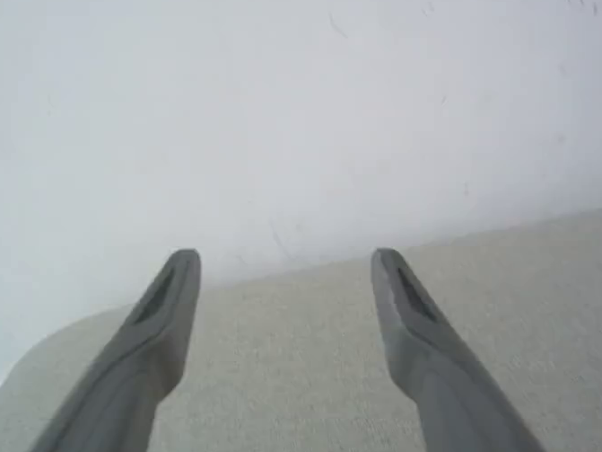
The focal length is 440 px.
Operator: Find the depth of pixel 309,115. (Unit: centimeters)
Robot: 53.2 centimetres
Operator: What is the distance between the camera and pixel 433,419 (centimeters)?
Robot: 7.1 centimetres
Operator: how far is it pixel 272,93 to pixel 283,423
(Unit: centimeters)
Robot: 36.3 centimetres
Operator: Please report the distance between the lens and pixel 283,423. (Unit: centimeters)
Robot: 30.4 centimetres
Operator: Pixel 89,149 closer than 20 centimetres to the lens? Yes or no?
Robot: No
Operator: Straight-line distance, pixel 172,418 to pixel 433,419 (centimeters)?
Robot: 30.6 centimetres
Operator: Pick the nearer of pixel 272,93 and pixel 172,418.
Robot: Pixel 172,418
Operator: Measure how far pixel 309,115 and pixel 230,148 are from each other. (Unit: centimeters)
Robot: 10.5 centimetres
